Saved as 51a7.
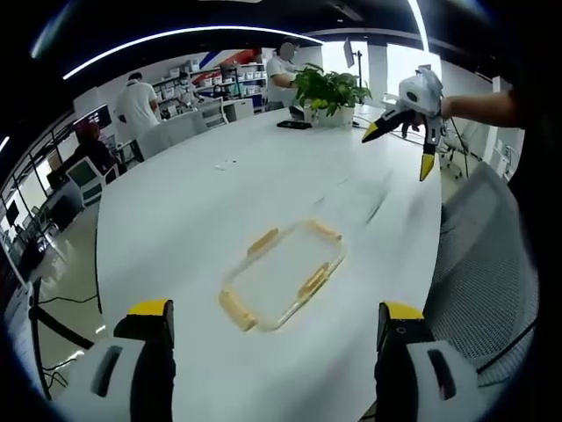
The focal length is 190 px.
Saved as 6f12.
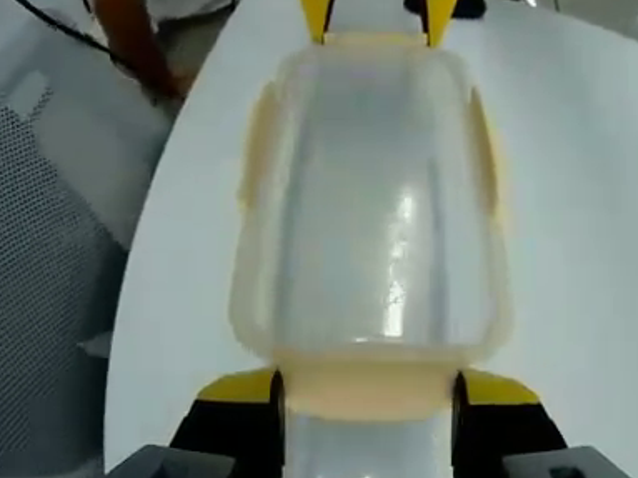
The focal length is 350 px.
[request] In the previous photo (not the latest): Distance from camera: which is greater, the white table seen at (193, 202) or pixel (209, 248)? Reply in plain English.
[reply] Of the white table seen at (193, 202) and pixel (209, 248), the camera is farther from the white table seen at (193, 202).
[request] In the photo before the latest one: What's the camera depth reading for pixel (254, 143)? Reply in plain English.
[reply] The camera sees pixel (254, 143) at a depth of 68.9 cm.
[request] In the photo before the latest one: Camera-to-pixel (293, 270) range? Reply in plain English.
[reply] The distance from the camera to pixel (293, 270) is 26.3 cm.
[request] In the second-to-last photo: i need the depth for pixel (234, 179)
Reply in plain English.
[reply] The distance from the camera to pixel (234, 179) is 47.8 cm.
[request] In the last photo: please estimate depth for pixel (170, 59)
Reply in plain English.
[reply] The depth of pixel (170, 59) is 68.1 cm.
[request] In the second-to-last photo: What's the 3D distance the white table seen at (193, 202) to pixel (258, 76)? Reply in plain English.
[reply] The estimated distance from pixel (258, 76) to the white table seen at (193, 202) is 638.6 cm.
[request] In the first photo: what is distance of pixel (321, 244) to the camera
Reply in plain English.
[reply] Pixel (321, 244) has a depth from the camera of 29.2 cm.
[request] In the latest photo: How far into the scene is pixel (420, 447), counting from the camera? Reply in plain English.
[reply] As far as I can tell, pixel (420, 447) is 18.8 cm from the camera.
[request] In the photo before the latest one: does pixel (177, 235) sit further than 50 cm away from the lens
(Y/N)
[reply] N
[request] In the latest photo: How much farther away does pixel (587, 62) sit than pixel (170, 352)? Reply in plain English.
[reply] The additional distance from the camera to pixel (587, 62), beyond pixel (170, 352), is 7.5 cm.
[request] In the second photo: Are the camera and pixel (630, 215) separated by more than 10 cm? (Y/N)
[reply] Y
